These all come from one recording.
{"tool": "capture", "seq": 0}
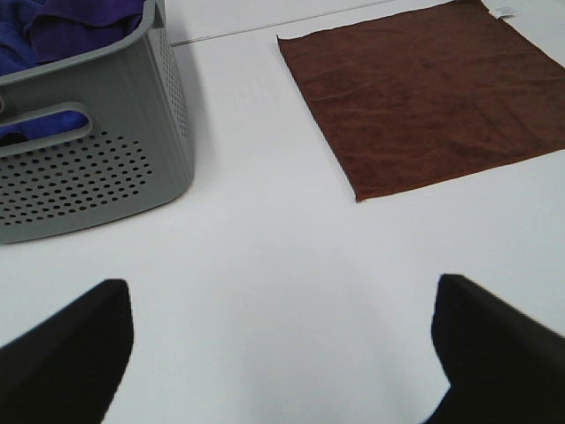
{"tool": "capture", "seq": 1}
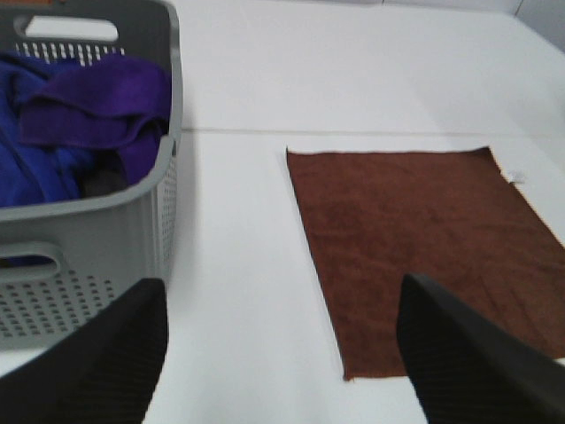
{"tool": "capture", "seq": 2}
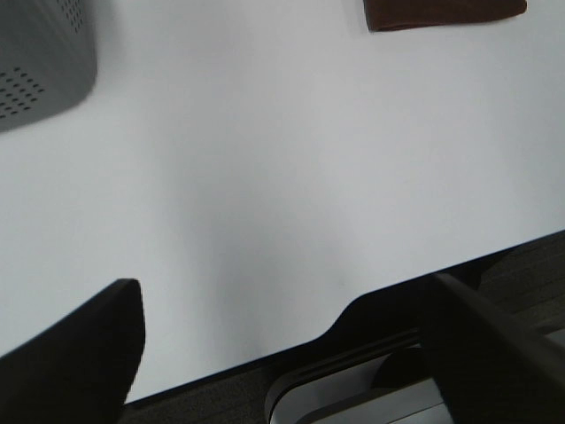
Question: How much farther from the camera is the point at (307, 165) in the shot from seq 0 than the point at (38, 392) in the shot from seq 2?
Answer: 435 mm

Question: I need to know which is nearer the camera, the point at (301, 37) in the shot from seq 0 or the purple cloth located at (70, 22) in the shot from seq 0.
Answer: the purple cloth located at (70, 22) in the shot from seq 0

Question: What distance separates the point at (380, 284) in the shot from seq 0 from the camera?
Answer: 407 mm

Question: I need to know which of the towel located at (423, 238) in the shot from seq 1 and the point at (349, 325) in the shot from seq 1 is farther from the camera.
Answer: the towel located at (423, 238) in the shot from seq 1

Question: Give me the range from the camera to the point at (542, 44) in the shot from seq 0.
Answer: 608 mm

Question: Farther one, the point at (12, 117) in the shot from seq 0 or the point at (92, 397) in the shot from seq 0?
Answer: the point at (12, 117) in the shot from seq 0

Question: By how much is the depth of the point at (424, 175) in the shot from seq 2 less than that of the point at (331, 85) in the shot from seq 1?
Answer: 347 mm

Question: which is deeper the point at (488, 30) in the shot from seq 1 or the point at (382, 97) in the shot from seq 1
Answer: the point at (488, 30) in the shot from seq 1

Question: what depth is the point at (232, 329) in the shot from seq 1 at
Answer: 435 mm

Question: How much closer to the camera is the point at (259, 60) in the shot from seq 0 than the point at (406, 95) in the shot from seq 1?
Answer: 156 mm

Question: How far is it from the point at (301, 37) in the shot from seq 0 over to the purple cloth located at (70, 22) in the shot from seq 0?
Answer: 329 mm

